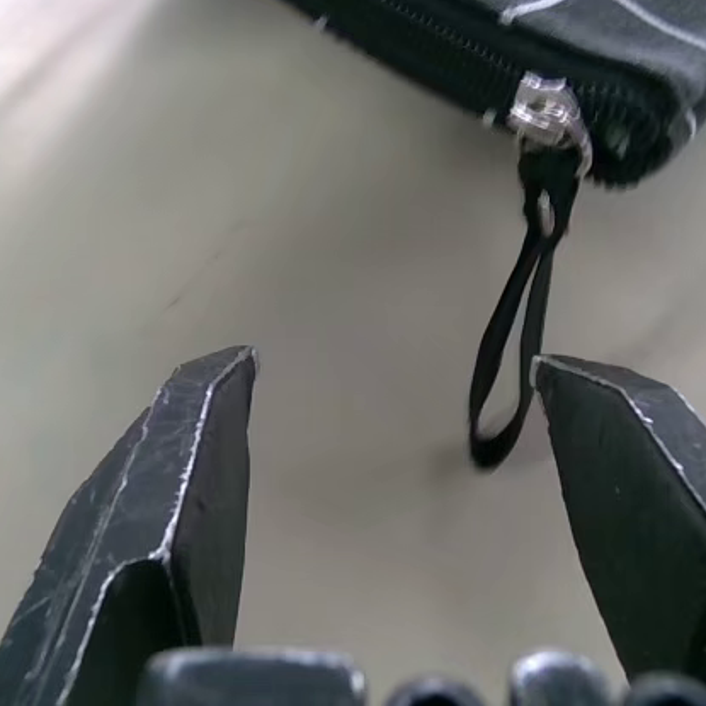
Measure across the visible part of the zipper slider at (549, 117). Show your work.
True span ≈ 1.5 cm
Endpoints: (515, 100), (589, 138)
Apparent span = √((589 − 515)² + (138 − 100)²) = 83 px
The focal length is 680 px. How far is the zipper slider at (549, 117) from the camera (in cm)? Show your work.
Depth = focal length × true span ÷ apparent span = 680 × 1.5 ÷ 83 = 12.3 cm
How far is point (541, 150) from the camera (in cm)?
12.5
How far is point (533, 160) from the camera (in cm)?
12.7
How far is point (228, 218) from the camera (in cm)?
19.2
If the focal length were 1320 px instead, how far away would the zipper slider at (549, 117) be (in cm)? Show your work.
Depth = focal length × true span ÷ apparent span = 1320 × 1.5 ÷ 83 = 23.9 cm
